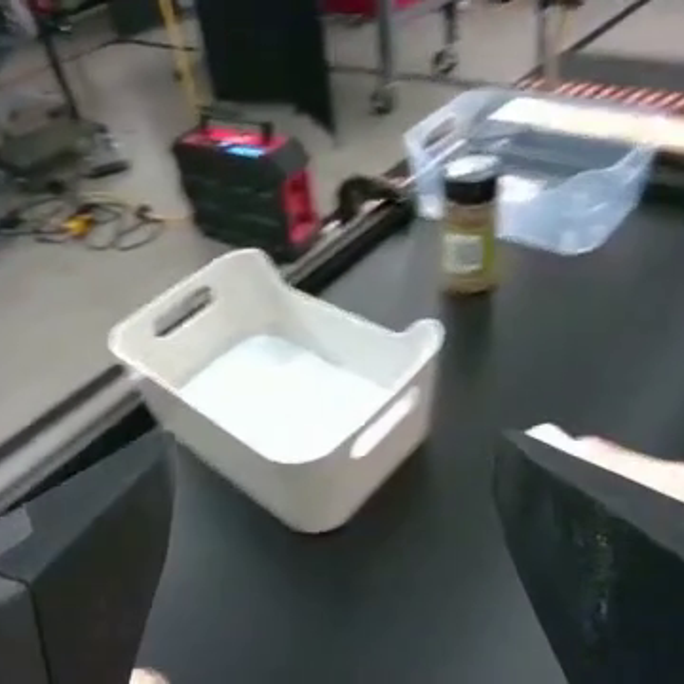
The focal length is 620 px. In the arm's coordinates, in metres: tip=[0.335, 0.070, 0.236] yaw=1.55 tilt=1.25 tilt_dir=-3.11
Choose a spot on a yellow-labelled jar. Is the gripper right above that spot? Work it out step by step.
Yellow-labelled jar: pixel (468, 227)
Where the gripper would land: below the image
Gap right in the image ~ 0.113 m
Gap up in the image ~ 0.360 m
Image right, in the arm's axes = (cos(yaw), sin(yaw)) = (cos(1.55), sin(1.55)) = (0.021, 1.000)
Image up, in the arm's axes = (-sin(yaw), cos(yaw)) = (-1.000, 0.021)
Move = gap right * image right + gap up * image up = 0.113 * (0.021, 1.000) + 0.360 * (-1.000, 0.021) = (-0.358, 0.121) m
Goal = tip + move = (0.335, 0.070) + (-0.358, 0.121) = (-0.023, 0.191) m
Distance to move = sqrt((-0.358)**2 + 0.121**2) = 0.378 m
Lined up (within 0.02 m)? 0.378 >= 0.02, so no
